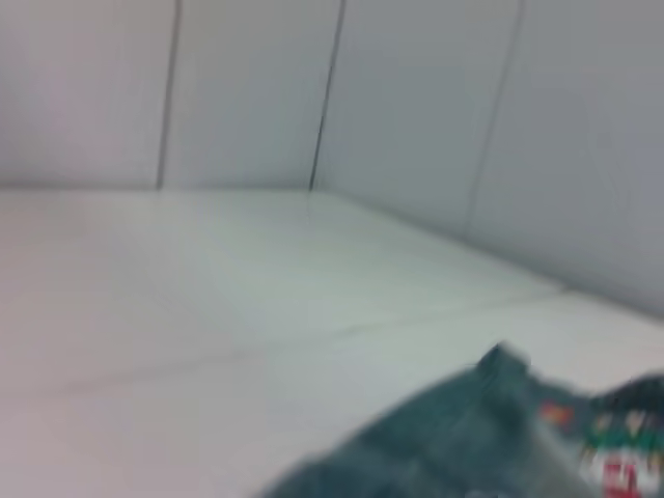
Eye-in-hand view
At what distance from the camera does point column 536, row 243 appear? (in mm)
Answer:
1081 mm
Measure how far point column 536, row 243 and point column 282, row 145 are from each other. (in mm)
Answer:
520 mm
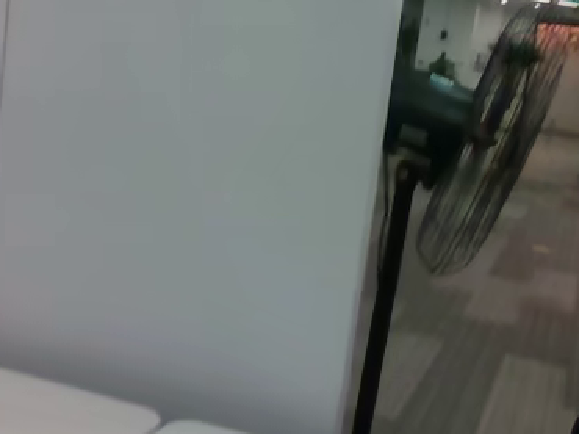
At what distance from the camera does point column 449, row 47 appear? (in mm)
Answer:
6671 mm
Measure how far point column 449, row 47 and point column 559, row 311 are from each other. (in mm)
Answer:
2789 mm
